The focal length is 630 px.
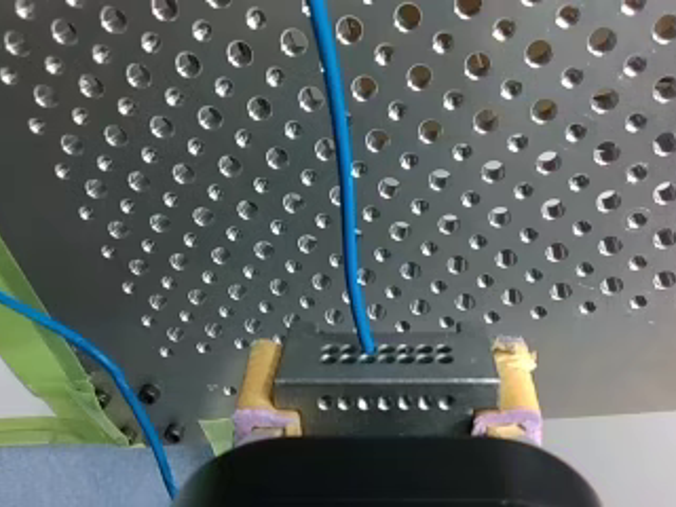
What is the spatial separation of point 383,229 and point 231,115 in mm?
73

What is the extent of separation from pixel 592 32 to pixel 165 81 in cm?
15.0

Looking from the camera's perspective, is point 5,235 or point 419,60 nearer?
point 419,60

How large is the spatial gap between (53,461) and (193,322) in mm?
164

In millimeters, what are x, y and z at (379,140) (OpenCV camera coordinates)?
(16, -43, 241)

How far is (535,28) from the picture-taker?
206 millimetres

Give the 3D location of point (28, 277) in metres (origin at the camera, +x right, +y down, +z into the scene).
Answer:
(-0.143, 0.011, 0.307)

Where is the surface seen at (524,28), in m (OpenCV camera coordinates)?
(0.061, -0.073, 0.207)

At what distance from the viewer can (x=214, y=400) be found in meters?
0.332

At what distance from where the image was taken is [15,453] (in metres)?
0.396

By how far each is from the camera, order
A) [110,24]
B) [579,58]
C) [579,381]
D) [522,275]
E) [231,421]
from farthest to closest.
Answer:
[231,421] → [579,381] → [522,275] → [110,24] → [579,58]

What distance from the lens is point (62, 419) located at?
0.365 meters

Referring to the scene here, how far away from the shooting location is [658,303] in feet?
0.834

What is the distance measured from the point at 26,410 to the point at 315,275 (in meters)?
0.202

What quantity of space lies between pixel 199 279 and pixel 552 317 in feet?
0.514

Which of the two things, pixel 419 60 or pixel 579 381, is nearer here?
pixel 419 60

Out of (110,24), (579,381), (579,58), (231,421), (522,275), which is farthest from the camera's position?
(231,421)

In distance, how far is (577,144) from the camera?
22.5cm

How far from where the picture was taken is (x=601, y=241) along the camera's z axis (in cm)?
24.7

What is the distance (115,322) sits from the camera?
0.314m

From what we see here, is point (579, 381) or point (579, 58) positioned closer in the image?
point (579, 58)

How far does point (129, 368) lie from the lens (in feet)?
1.085

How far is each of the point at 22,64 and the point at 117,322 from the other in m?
0.124
